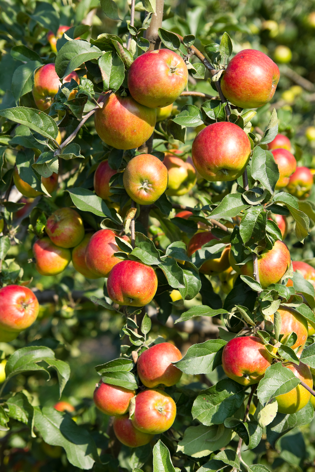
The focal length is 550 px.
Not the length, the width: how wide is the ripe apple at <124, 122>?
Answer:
0.073 meters.
